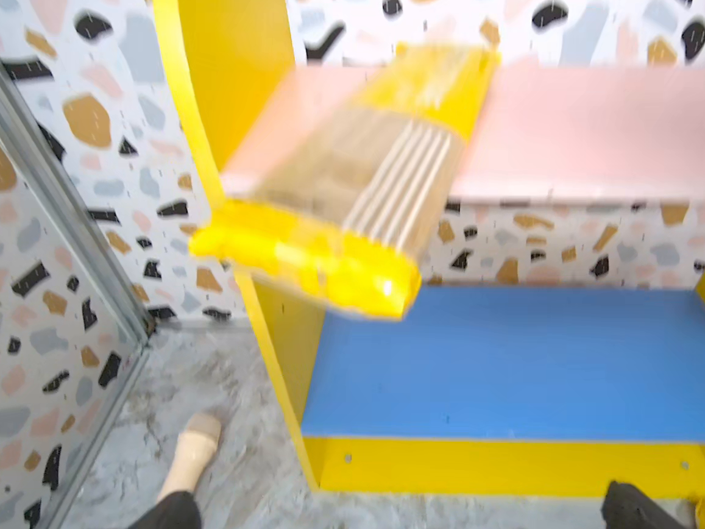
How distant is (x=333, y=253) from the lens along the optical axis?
6.18 inches

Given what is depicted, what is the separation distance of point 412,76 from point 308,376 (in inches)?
11.78

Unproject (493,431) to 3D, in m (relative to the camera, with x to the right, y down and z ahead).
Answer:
(0.141, 0.156, 0.389)

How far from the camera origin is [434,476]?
494 millimetres

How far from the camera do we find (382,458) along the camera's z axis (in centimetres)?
51.8

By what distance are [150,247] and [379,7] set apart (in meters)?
0.47

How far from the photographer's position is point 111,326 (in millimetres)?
724

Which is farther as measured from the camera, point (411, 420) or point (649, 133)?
point (411, 420)

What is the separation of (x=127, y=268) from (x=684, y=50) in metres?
0.83

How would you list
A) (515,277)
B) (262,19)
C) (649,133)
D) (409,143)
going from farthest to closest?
(515,277) > (262,19) > (649,133) > (409,143)

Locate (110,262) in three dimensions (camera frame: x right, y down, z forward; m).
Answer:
(-0.366, 0.000, 0.688)

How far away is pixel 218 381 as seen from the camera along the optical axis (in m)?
0.65

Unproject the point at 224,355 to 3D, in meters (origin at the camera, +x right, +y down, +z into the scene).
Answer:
(-0.201, 0.138, 0.690)

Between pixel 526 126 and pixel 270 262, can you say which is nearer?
pixel 270 262

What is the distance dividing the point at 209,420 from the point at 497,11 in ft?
1.90

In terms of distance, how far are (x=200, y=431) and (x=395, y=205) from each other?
477mm

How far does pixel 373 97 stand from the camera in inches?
9.96

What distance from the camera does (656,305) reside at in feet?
1.57

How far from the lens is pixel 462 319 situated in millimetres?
497

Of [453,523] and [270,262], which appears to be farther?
[453,523]

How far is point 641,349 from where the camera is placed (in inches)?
17.08

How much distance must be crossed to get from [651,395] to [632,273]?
316mm

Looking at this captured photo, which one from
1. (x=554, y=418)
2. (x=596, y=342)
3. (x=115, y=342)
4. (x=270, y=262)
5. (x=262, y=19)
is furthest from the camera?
(x=115, y=342)
